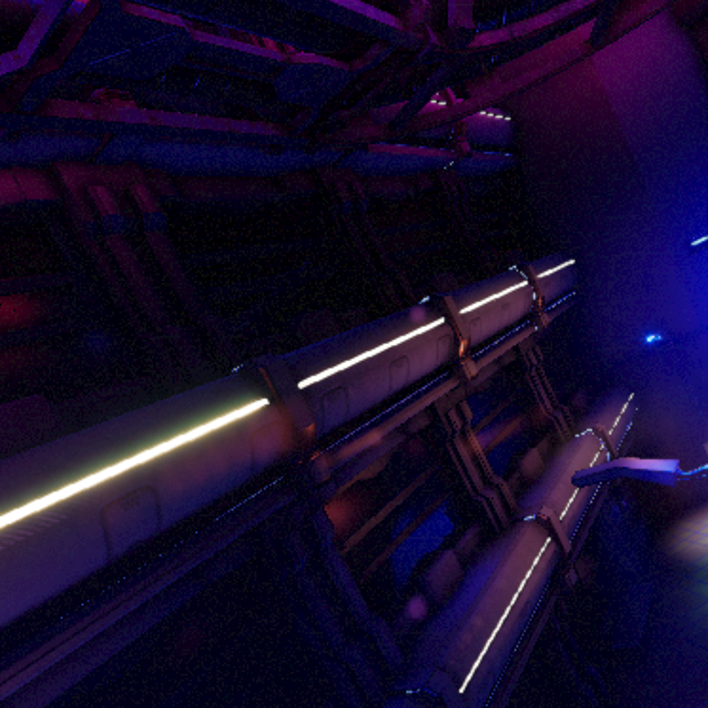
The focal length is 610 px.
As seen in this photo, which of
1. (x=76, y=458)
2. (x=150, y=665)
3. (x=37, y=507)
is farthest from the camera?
(x=150, y=665)

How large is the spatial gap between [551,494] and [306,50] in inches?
360

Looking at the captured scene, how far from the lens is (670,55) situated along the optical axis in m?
18.3

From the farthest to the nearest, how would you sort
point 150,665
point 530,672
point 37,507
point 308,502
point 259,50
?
point 530,672 → point 308,502 → point 259,50 → point 150,665 → point 37,507

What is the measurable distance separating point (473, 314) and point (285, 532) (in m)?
6.47

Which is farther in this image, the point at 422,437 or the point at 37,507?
the point at 422,437

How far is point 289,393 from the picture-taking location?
296 inches

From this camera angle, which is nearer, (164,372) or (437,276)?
(164,372)

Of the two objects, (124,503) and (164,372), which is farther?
(164,372)

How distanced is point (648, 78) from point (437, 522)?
15.0 m

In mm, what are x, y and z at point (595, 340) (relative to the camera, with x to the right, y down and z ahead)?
(8029, -368, 19627)

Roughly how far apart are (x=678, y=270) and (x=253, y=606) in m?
16.2

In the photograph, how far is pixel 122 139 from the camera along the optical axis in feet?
25.7

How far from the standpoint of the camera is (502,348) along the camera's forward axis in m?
13.6

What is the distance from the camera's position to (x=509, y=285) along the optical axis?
14446 millimetres

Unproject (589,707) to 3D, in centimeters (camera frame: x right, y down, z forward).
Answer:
(487, 732, 1124)

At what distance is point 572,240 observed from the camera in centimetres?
1939

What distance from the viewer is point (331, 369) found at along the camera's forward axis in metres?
8.51

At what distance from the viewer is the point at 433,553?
33.9 feet

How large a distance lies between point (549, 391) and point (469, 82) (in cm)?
794

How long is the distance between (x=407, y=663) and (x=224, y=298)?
5.96m

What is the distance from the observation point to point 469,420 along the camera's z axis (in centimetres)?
1208

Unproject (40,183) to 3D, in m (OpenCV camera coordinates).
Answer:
(-3.46, -1.83, 7.61)
